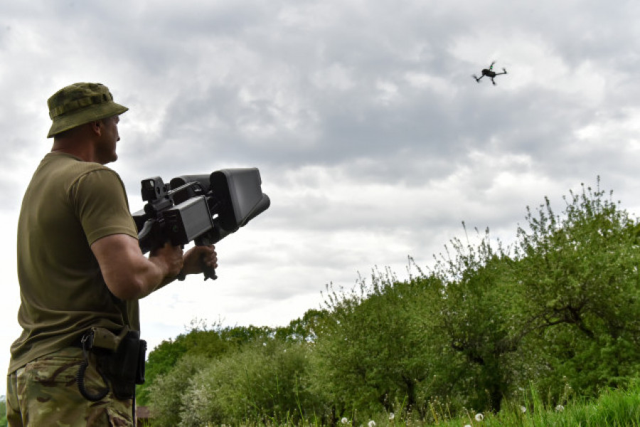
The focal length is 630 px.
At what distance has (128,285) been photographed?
113 inches

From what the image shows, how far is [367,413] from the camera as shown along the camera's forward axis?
27.1 metres

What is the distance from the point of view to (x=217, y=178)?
3.99 metres

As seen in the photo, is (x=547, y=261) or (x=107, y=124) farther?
(x=547, y=261)

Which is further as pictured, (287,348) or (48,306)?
(287,348)

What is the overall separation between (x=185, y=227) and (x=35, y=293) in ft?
2.65

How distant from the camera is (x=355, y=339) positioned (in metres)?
29.2

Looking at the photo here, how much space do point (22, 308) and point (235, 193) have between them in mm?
1402

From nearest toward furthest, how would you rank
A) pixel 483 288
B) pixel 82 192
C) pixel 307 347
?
1. pixel 82 192
2. pixel 483 288
3. pixel 307 347

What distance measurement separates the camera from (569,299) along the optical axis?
68.1 ft

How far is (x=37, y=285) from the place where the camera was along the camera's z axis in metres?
3.15

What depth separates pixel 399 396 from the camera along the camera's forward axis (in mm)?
27078

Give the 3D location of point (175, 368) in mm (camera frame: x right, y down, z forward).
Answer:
(-12180, 13018, 52812)

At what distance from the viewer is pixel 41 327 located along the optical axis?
307 centimetres

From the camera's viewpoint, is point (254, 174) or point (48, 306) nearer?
point (48, 306)

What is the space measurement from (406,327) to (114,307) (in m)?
26.4

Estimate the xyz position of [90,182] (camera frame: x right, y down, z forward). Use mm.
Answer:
(-1096, -148, 2998)

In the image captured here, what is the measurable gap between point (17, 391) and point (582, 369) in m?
20.8

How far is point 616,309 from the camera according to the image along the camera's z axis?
20.0 metres

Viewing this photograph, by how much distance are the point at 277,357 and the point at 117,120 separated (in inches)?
1331

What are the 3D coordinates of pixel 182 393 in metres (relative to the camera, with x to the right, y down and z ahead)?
(-11.33, 14.84, 51.66)

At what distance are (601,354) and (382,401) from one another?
11.3 metres

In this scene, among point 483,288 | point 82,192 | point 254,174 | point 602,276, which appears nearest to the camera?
point 82,192
